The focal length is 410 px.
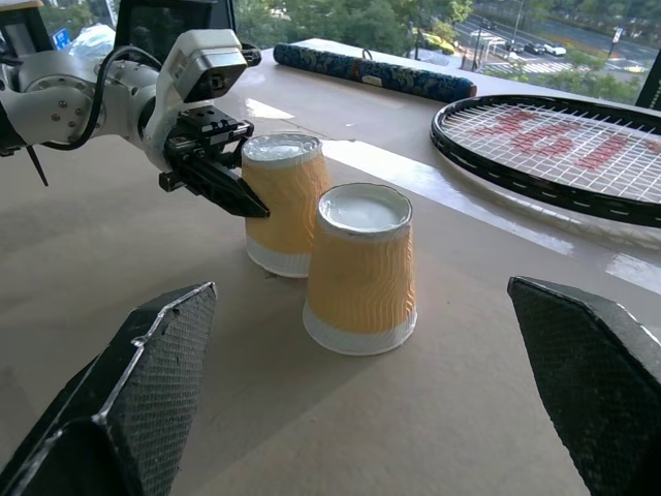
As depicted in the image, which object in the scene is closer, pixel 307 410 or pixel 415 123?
pixel 307 410

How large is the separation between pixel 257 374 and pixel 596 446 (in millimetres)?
192

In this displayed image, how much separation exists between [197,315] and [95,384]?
0.101 ft

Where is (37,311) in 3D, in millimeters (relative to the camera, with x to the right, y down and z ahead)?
(-198, 44, 278)

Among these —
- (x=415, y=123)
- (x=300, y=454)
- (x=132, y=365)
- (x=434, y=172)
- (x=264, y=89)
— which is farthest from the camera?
(x=264, y=89)

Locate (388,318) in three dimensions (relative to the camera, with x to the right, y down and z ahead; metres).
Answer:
(0.037, 0.042, 0.238)

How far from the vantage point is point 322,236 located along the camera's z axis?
8.78 inches

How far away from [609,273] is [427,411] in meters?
0.194

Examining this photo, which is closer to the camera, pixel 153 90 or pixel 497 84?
pixel 153 90

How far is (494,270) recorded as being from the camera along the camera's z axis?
12.12 inches

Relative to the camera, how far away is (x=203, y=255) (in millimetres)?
325

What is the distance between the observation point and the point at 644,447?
0.201ft

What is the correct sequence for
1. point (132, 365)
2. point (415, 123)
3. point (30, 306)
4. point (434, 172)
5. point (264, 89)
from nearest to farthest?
1. point (132, 365)
2. point (30, 306)
3. point (434, 172)
4. point (415, 123)
5. point (264, 89)

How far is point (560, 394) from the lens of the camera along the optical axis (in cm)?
7.9

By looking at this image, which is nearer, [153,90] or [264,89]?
[153,90]

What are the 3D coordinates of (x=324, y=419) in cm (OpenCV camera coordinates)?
(0.0, 9.0, 21.4)

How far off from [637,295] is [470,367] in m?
0.148

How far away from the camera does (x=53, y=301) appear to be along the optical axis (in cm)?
28.6

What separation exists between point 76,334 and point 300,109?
1.403 ft

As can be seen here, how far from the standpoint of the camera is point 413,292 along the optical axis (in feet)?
0.816

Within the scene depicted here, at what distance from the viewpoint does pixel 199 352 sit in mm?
91

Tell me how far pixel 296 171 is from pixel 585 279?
225 mm

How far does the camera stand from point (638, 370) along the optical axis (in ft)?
0.200
